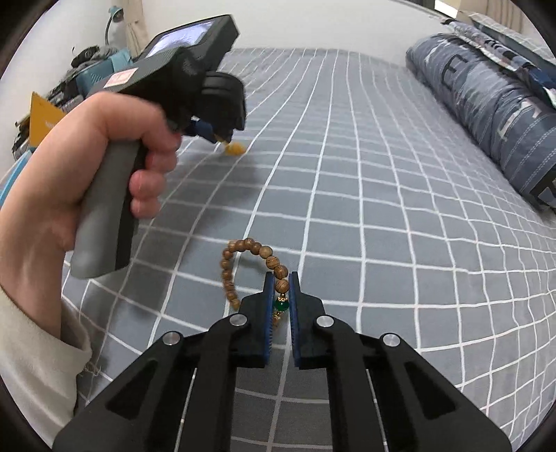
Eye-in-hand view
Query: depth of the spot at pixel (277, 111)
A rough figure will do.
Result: 38 cm
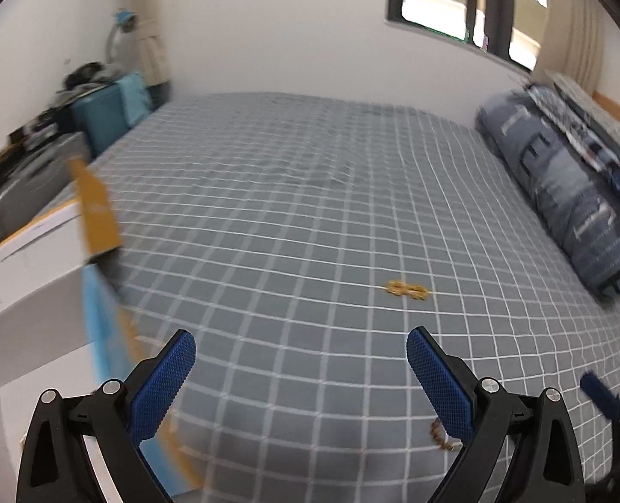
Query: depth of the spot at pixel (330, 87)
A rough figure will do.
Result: 94 cm
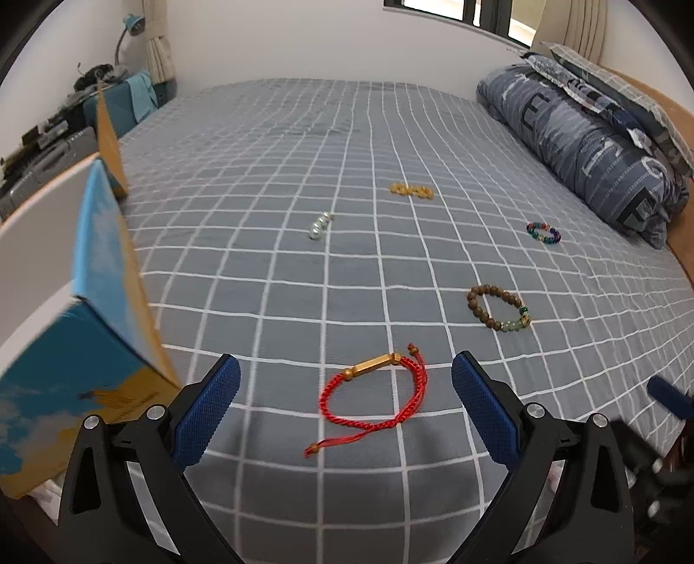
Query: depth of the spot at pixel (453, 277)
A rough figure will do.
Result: 24 cm
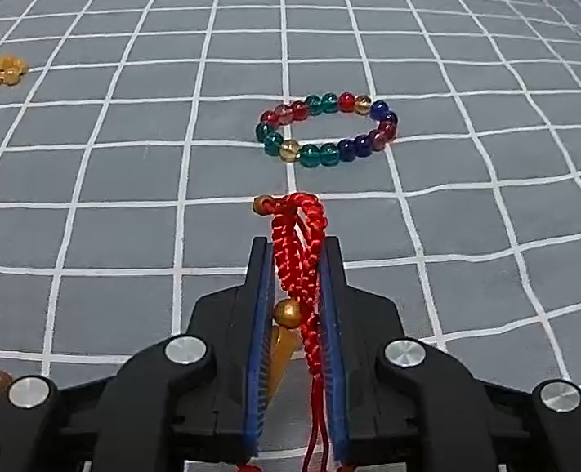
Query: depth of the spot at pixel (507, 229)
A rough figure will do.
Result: 22 cm
